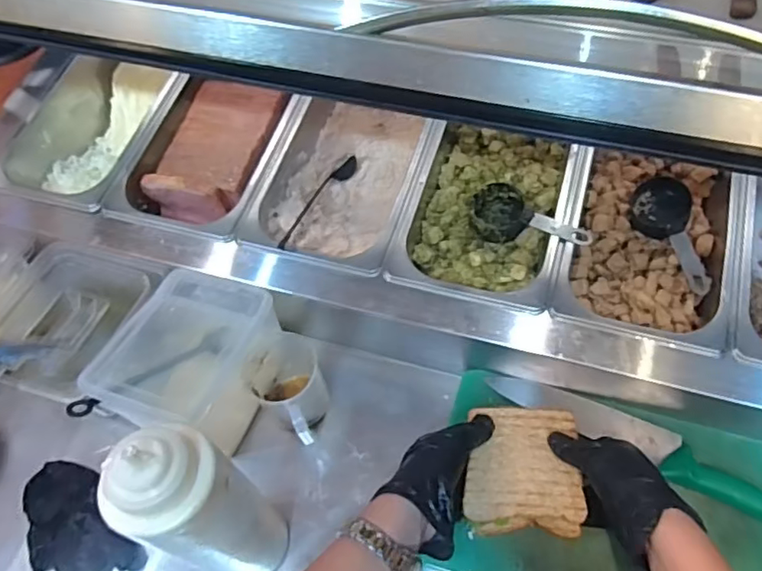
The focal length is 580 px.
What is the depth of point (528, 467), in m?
0.51
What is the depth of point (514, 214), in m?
0.63
